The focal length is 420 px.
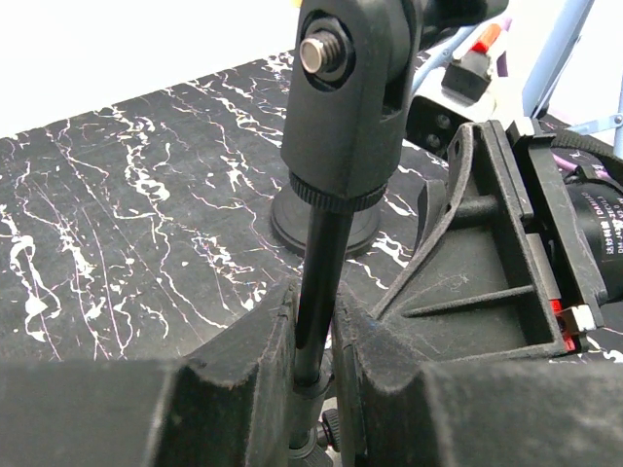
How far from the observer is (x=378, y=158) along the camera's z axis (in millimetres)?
83

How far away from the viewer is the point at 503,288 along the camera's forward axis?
6.40 inches

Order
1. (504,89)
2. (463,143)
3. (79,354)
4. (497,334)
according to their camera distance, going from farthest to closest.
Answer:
(79,354)
(504,89)
(463,143)
(497,334)

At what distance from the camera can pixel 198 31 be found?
1.958ft

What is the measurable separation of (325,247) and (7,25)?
1.749ft

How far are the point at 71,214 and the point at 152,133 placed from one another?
14.8 centimetres

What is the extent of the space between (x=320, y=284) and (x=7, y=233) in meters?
0.40

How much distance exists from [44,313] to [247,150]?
271 millimetres

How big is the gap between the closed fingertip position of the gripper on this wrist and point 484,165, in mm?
90

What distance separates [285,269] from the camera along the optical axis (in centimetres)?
38.9

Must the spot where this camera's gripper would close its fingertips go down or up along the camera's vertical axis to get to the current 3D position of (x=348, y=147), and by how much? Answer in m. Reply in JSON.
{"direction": "up", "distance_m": 0.035}

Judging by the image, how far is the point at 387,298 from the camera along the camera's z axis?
161mm

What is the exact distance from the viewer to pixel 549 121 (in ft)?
2.02

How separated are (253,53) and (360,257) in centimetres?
43.0

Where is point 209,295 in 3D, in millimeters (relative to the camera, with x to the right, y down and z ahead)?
(-87, 53, 364)

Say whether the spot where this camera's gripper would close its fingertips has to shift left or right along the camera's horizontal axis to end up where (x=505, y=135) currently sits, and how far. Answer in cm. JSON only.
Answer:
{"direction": "right", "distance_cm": 8.1}

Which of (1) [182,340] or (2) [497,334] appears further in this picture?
(1) [182,340]

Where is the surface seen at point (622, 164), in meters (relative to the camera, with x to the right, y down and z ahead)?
(0.145, -0.032, 0.191)

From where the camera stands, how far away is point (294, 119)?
8.3cm

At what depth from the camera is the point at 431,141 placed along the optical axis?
24.7 cm

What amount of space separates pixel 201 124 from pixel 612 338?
19.60 inches

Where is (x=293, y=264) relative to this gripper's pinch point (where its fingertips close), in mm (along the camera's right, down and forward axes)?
(-17, 9, 244)

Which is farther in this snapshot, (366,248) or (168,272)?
(366,248)

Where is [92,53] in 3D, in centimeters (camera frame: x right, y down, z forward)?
(-26.9, -22.1, 52.2)

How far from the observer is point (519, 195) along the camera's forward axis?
0.16 m

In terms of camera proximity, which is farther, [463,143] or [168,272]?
[168,272]

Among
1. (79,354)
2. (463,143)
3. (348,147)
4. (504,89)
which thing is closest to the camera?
(348,147)
